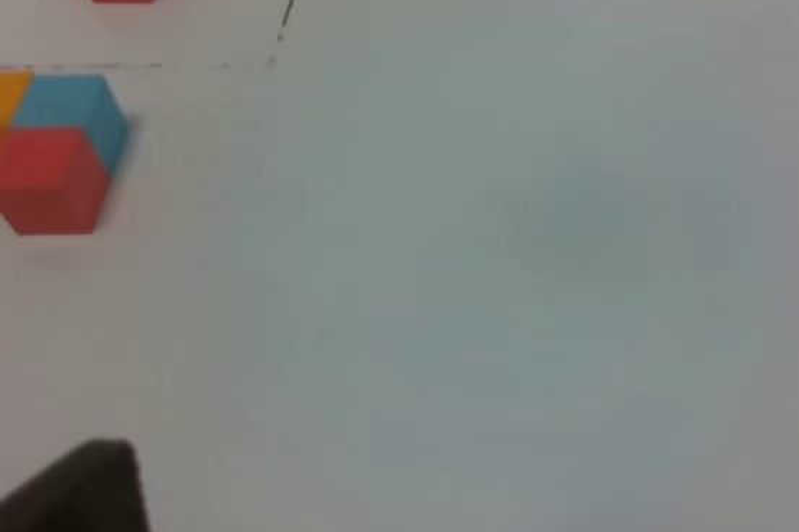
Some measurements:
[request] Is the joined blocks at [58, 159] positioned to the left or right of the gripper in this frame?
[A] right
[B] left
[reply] B
